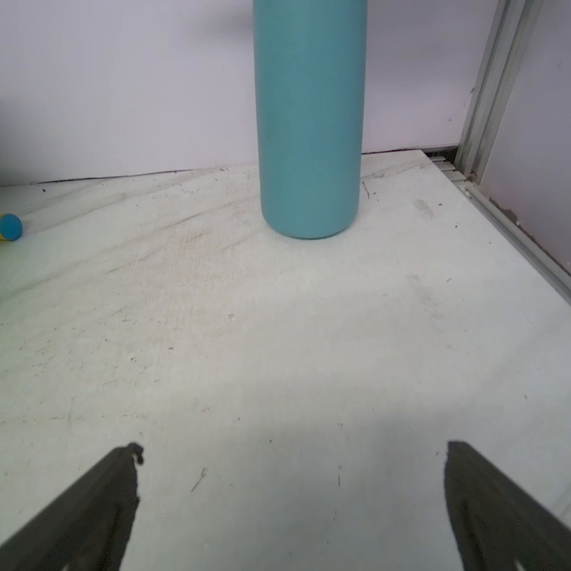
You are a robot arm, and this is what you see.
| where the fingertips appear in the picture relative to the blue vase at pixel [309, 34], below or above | Below. |
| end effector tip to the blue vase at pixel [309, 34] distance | 0.251m. |
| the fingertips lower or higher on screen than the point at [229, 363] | Lower. |
